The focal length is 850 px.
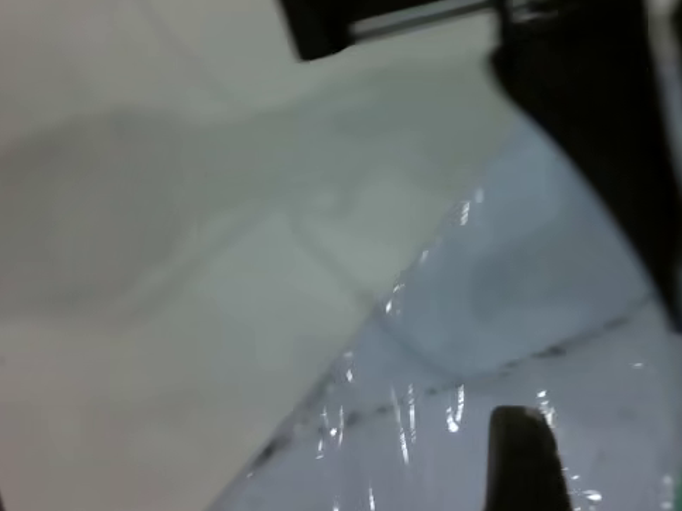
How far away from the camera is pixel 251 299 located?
14.92 inches

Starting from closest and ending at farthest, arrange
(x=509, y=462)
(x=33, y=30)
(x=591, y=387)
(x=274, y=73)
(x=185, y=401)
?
(x=509, y=462) < (x=591, y=387) < (x=185, y=401) < (x=274, y=73) < (x=33, y=30)

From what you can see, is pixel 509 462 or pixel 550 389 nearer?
pixel 509 462

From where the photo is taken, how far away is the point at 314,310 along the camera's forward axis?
366 millimetres

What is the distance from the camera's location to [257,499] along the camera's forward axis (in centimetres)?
33.9

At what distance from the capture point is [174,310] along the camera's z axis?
15.36 inches

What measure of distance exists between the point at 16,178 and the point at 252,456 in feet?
0.698

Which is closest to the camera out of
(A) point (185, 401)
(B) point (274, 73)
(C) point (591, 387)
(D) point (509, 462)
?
(D) point (509, 462)

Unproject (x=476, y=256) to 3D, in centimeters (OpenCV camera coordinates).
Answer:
(5.6, 0.1, 35.2)

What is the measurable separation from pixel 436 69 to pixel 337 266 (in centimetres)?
10.6

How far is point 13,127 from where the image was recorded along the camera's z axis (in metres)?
0.475

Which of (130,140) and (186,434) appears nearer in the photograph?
(186,434)

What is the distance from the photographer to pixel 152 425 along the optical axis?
14.51 inches

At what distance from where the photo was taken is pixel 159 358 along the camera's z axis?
0.382 meters

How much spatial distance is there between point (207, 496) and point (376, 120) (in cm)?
18.0

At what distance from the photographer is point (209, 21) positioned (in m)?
0.460

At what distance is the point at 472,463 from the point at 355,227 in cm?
11.5

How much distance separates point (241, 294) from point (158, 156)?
0.316ft

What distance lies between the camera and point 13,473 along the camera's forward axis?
382 millimetres

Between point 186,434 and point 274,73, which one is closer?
point 186,434

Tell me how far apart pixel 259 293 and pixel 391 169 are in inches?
3.17

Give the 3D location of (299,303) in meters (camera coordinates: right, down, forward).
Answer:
(-0.018, 0.021, 0.370)

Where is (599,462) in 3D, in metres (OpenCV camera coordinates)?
(0.091, 0.073, 0.303)
